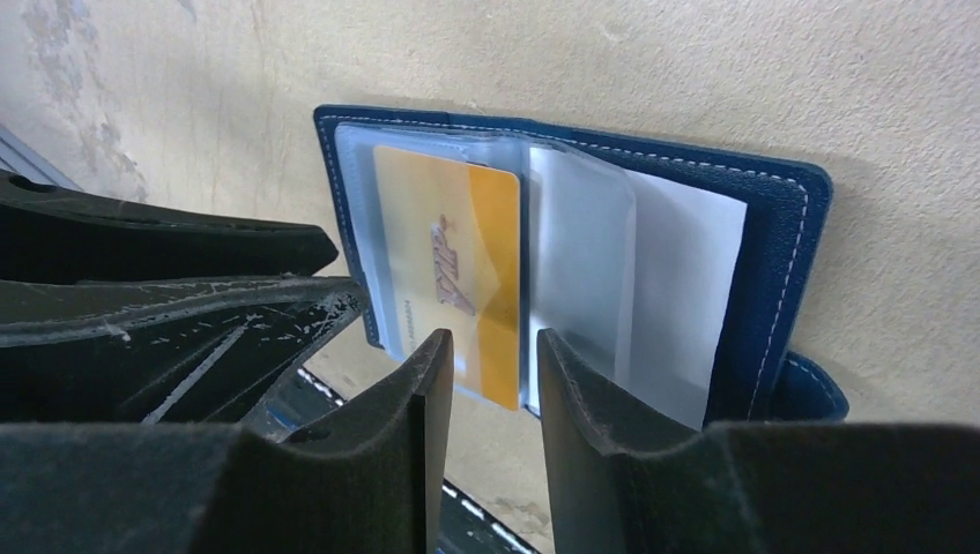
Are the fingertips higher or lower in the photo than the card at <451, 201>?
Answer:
lower
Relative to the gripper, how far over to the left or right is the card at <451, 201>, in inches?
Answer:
left 0.5in
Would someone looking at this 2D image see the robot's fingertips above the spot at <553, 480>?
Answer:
yes
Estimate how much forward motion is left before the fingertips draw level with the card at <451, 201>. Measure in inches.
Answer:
1.2in
